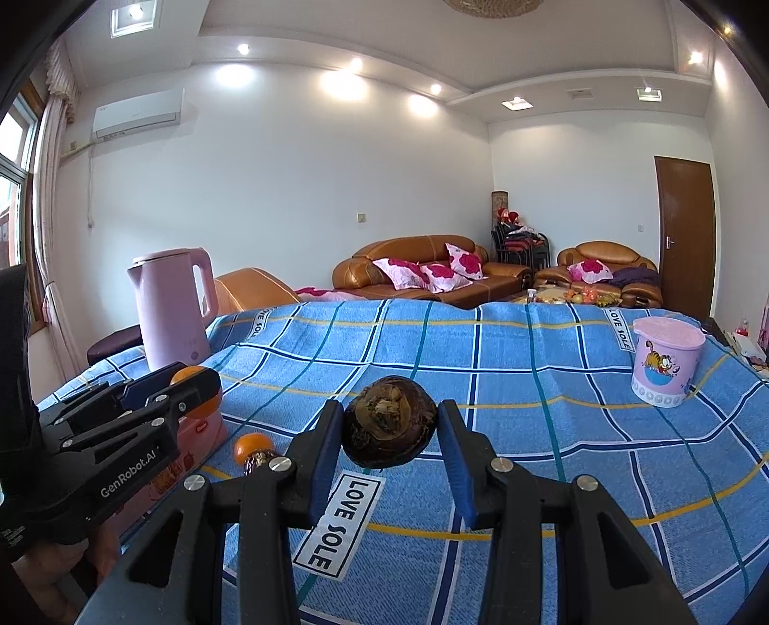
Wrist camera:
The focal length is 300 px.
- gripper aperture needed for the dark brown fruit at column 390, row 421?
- The dark brown fruit at column 390, row 421: about 4.1cm.
